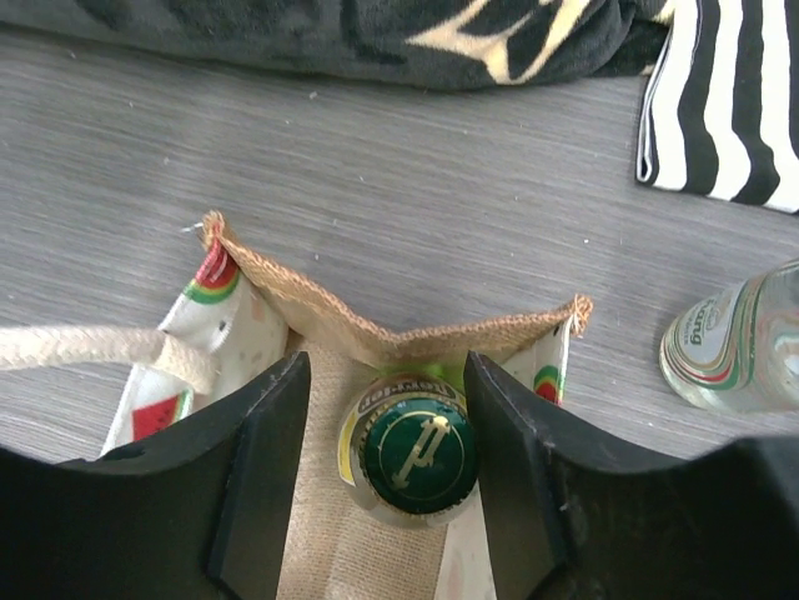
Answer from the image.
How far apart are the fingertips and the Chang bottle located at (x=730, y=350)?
17.5 centimeters, roughly.

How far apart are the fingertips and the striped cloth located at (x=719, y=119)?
32.0 centimeters, roughly.

